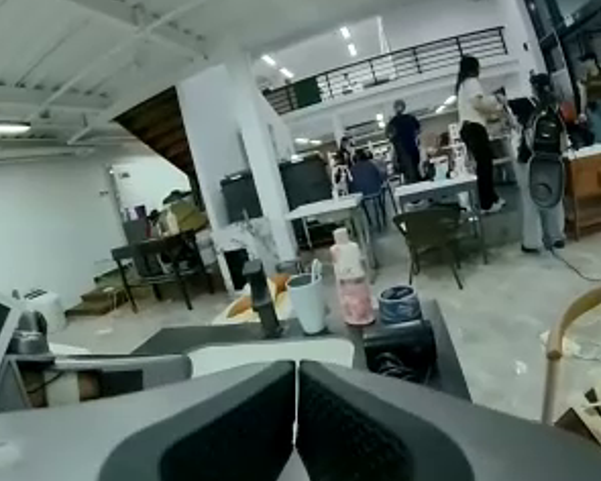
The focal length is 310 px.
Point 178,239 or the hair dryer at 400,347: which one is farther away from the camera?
point 178,239
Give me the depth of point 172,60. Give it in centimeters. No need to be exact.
314 centimeters
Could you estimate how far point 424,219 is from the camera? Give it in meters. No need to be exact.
2.26 meters
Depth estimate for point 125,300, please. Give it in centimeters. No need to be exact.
423 centimeters
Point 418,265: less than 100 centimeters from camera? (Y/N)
N
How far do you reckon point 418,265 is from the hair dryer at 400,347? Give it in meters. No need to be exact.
2.56 meters
